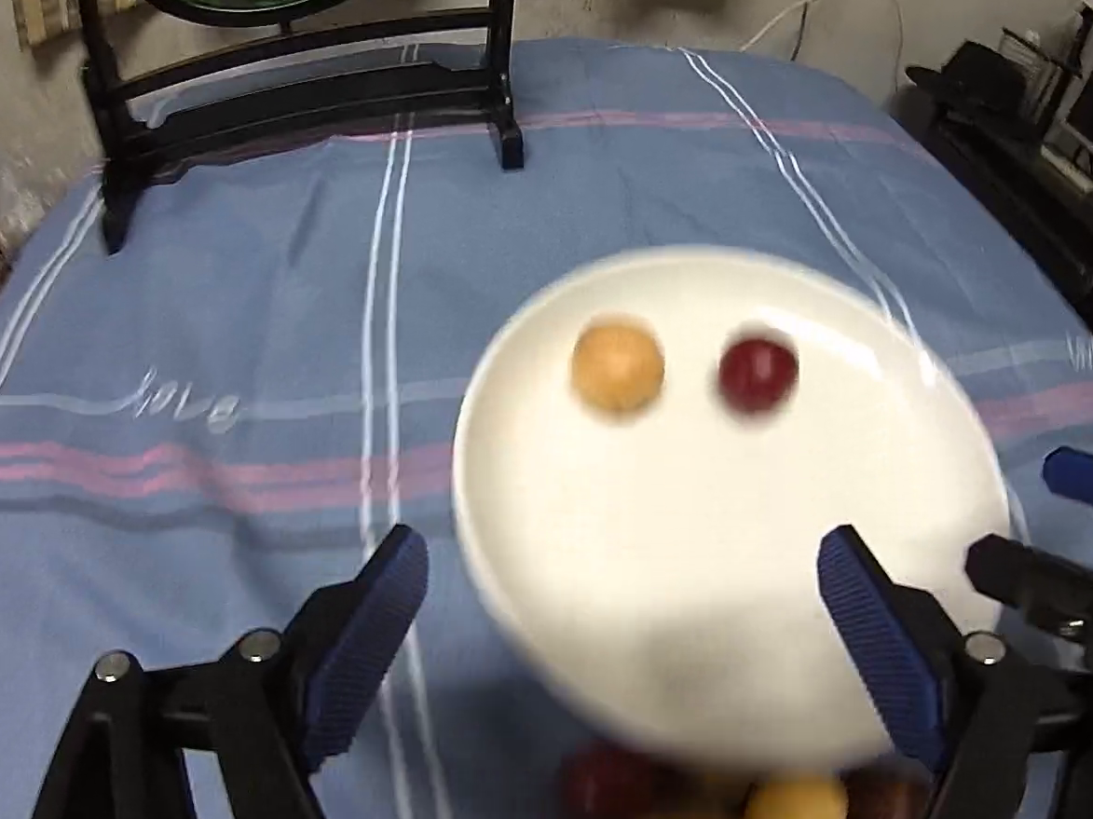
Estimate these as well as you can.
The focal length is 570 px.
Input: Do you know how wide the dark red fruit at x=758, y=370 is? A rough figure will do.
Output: Around 4cm
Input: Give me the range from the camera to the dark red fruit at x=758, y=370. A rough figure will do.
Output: Around 25cm
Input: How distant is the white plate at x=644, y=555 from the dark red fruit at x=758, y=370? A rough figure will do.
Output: Around 10cm
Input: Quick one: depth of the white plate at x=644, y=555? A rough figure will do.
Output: Around 22cm
